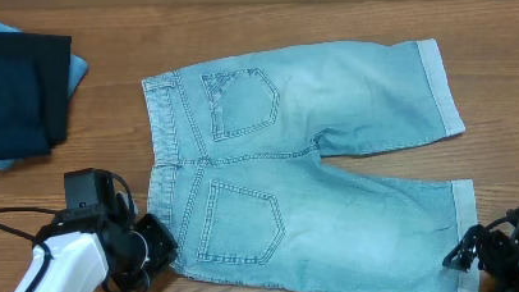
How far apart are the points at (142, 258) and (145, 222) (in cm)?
6.2
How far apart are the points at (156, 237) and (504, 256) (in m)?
0.473
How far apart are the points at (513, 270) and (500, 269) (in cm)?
2.0
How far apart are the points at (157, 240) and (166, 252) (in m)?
0.023
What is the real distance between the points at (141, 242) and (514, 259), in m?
0.492
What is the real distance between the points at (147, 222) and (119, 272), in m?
0.093
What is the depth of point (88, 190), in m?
0.708
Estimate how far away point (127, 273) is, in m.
0.770
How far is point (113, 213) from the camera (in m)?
0.733
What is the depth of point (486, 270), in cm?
76.1
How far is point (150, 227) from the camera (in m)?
0.814
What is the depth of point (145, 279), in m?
0.812
